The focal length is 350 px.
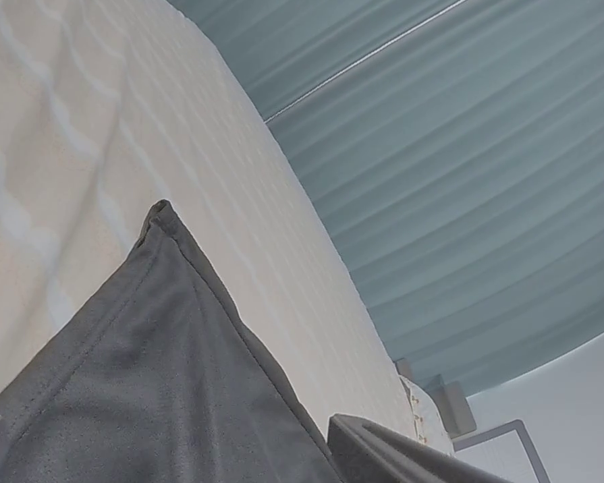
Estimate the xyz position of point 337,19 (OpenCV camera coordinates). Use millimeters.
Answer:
(208, -923, 1402)

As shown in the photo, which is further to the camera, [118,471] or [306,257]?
[306,257]

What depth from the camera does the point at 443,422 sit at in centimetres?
164.0

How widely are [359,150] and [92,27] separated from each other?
1351 millimetres

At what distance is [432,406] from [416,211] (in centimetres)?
79.9

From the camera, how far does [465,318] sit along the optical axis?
5.643ft

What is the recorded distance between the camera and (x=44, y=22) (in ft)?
0.650

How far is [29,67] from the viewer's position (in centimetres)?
16.1

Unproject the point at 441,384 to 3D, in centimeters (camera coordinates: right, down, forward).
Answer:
(76.9, 72.2, 182.2)

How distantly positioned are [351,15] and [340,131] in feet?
1.634

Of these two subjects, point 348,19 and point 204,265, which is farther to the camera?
point 348,19

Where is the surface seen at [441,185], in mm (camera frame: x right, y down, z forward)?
(611, -237, 1561)

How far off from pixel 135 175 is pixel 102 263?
96 mm

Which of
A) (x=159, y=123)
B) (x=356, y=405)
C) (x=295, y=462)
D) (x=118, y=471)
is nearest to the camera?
(x=118, y=471)

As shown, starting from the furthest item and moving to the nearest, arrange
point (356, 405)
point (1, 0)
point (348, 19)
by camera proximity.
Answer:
point (348, 19), point (356, 405), point (1, 0)

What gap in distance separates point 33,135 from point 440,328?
1857 mm

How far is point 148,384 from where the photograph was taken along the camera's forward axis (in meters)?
0.152

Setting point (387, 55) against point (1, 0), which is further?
point (387, 55)

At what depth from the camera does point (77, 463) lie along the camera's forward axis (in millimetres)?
97

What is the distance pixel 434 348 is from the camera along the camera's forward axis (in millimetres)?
1774

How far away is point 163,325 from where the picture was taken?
0.606 feet

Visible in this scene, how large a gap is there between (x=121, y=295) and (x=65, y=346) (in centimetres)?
5.0

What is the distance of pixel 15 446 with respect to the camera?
77mm
